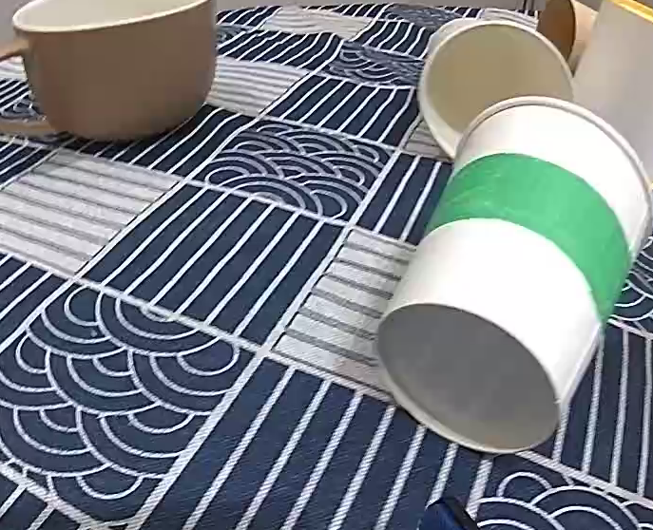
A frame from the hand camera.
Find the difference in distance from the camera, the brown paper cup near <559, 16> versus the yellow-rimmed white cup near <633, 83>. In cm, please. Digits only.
11.4
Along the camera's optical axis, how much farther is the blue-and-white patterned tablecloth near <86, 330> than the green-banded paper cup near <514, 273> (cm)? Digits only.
4.6
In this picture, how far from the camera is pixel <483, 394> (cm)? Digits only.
14.5
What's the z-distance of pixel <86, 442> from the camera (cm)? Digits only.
14.7
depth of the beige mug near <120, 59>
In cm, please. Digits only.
23.4
